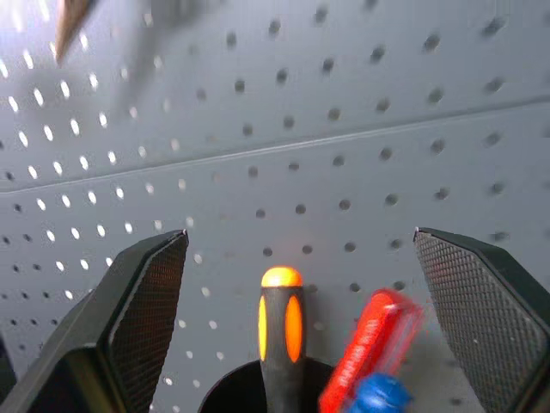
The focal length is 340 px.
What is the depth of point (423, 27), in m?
0.167
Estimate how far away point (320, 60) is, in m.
0.185
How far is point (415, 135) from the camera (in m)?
0.179
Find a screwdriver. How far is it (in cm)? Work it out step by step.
Location: (281, 316)
Endpoints: (259, 339), (304, 339)
Apparent size = 304 - 259 = 45 px
Physical size: about 2.6 cm
Distance from the camera = focal length * physical size / apparent size = 340 * 2.6 / 45 = 19.6 cm
